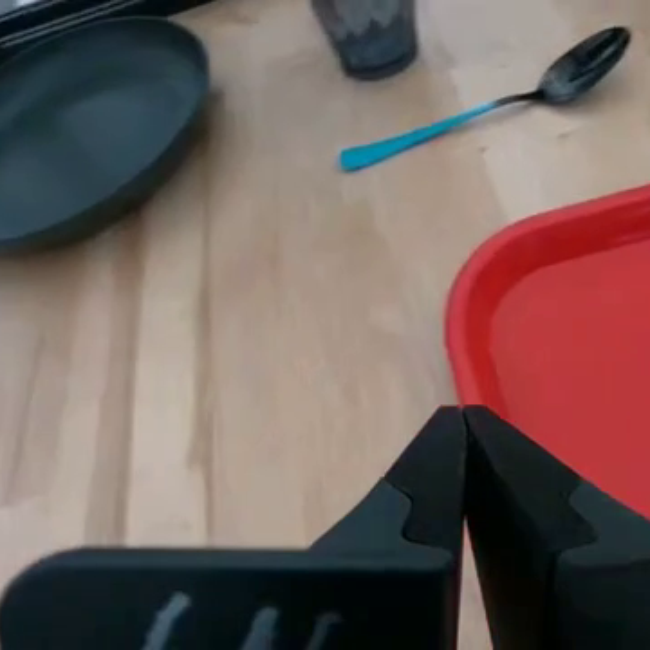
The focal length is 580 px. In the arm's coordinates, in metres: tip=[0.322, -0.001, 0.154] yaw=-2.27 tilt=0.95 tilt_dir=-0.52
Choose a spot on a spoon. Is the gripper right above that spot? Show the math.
Spoon: at (576, 71)
Where the gripper would land: (520, 577)
Offset right in the picture: about 0.069 m
Offset up in the picture: about 0.294 m
Picture right, in the arm's axes = (cos(yaw), sin(yaw)) = (cos(-2.27), sin(-2.27)) = (-0.644, -0.765)
Picture up, in the arm's axes = (-sin(yaw), cos(yaw)) = (0.765, -0.644)
Move = offset right * picture right + offset up * picture up = 0.069 * (-0.644, -0.765) + 0.294 * (0.765, -0.644) = (0.180, -0.242) m
Goal = tip + move = (0.322, -0.001) + (0.180, -0.242) = (0.502, -0.243) m
Distance to move = sqrt(0.180^2 + (-0.242)^2) = 0.302 m
Lined up (within 0.02 m)? 0.302 >= 0.02, so no
